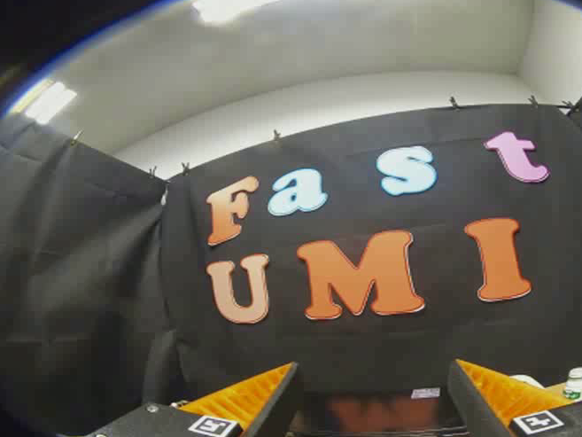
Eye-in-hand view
depth order the small white bottle at [577, 382] vs the spot at pixel [184, 206] - farther: The spot at pixel [184, 206]
the spot at pixel [355, 239] depth value: 91.6 cm
range to the spot at pixel [461, 230]: 76.5 cm
which farther the spot at pixel [255, 167] vs the spot at pixel [368, 206]: The spot at pixel [255, 167]
